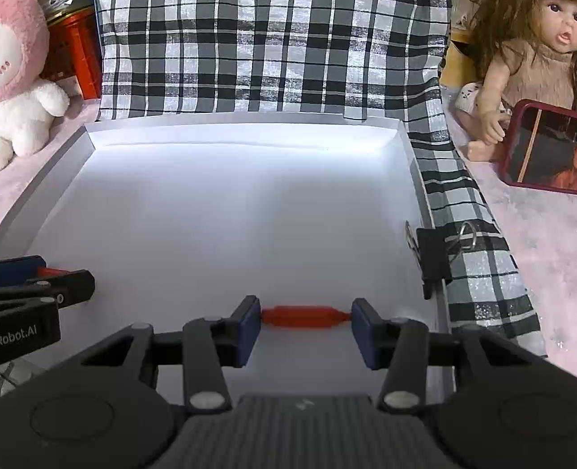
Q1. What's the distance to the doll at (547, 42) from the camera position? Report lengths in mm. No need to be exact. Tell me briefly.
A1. Maybe 203 mm.

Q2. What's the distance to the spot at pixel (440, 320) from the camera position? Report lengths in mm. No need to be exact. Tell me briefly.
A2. Maybe 143 mm.

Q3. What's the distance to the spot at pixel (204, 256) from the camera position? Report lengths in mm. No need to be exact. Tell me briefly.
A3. Maybe 204 mm.

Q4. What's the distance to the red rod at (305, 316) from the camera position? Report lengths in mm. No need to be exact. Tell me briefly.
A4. Maybe 167 mm.

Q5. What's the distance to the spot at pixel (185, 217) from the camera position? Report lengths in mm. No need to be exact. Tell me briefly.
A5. Maybe 227 mm.

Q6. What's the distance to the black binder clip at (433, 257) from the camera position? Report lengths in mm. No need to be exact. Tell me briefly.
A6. Maybe 158 mm.

